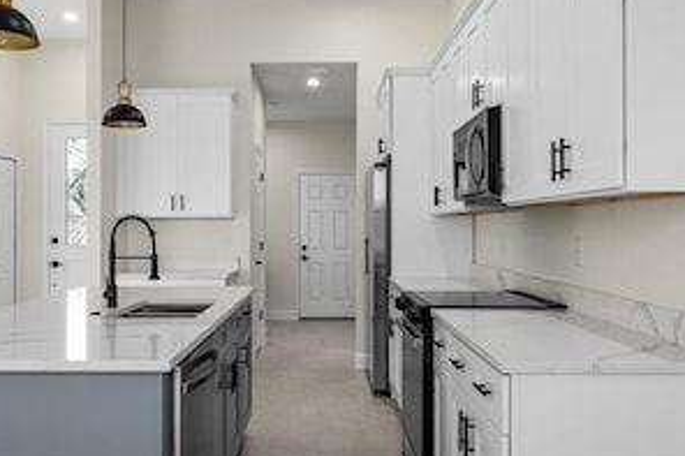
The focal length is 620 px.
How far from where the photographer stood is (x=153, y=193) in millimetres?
5641

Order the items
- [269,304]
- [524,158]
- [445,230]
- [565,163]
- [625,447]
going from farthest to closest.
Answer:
[269,304] → [445,230] → [524,158] → [565,163] → [625,447]

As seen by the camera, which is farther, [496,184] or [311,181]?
[311,181]

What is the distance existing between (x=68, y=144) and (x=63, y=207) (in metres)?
0.73

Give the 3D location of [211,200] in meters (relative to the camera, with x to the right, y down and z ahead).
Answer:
(-1.22, -0.25, 5.66)

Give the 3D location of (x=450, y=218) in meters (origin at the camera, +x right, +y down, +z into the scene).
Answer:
(0.80, -0.07, 4.81)

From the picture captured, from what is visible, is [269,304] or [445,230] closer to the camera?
[445,230]

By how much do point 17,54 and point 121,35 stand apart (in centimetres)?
202

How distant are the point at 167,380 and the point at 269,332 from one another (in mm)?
6394

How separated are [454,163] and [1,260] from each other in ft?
17.7

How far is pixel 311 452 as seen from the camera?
3.69m

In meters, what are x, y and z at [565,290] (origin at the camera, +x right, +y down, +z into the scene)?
(1.06, 0.30, 3.06)

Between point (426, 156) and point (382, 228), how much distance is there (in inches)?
24.9

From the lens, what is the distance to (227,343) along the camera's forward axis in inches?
109

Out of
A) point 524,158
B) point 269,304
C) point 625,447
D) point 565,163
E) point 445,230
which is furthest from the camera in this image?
point 269,304

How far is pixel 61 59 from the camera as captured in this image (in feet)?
22.9

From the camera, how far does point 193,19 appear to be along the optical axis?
5.86 meters

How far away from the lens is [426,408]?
2888mm

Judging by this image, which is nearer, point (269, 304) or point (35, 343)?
point (35, 343)

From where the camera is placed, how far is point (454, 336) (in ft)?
7.92

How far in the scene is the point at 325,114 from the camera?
9.26 meters

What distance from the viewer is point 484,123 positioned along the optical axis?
2895 millimetres

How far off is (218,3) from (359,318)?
3291 millimetres
